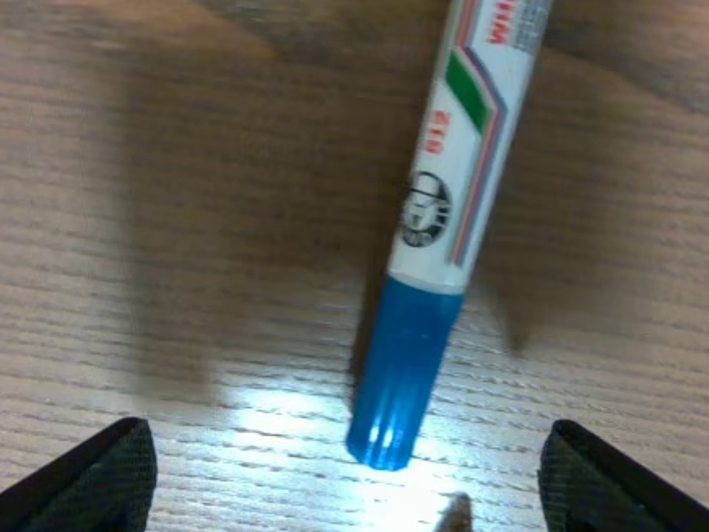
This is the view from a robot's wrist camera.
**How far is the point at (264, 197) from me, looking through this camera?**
Approx. 105 millimeters

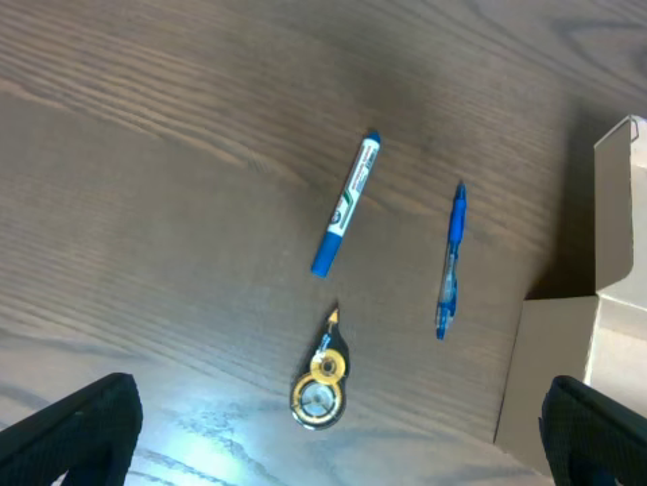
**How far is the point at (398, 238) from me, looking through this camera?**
Approx. 399 millimeters

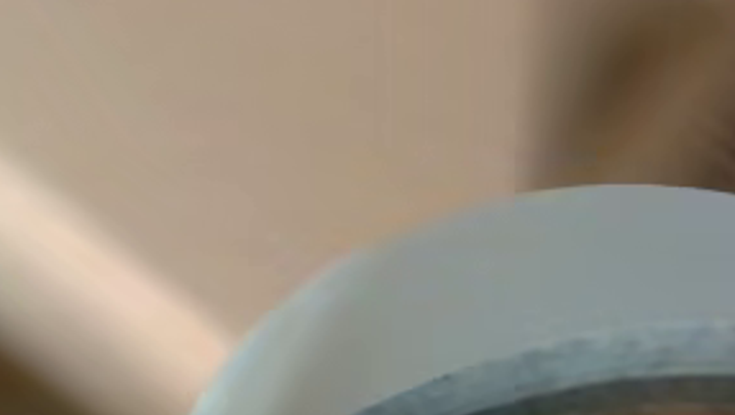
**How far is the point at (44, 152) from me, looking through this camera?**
Approx. 180 millimeters

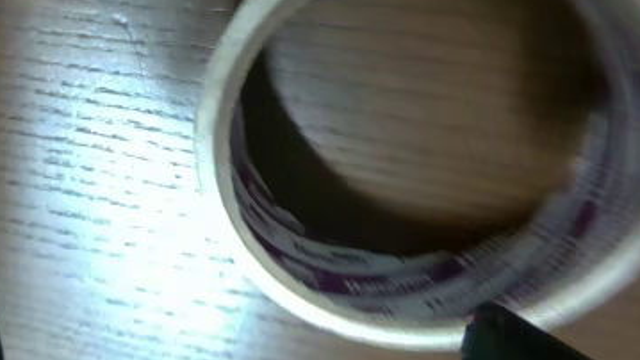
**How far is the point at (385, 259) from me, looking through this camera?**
Approx. 147 millimeters

